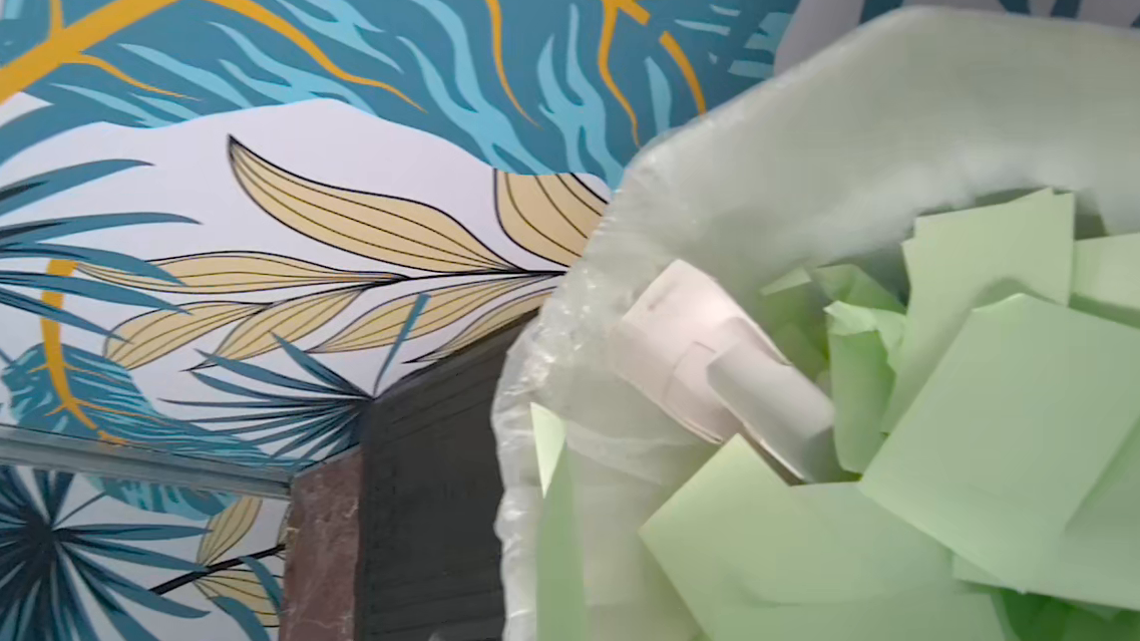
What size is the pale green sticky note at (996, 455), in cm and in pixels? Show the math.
Real size ≈ 7.7 cm
Edges: (940, 540), (1089, 315)
Apparent size = √((1089 - 940)² + (540 - 315)²) = 270 px
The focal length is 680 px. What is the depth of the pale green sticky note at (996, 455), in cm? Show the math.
Distance = focal length × real size / apparent size = 680 × 7.7 / 270 = 19.4 cm
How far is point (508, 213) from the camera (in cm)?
48.9
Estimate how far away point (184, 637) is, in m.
0.846
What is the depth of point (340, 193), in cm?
46.0
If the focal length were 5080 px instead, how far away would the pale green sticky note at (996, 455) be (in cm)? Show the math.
Distance = focal length × real size / apparent size = 5080 × 7.7 / 270 = 144.9 cm
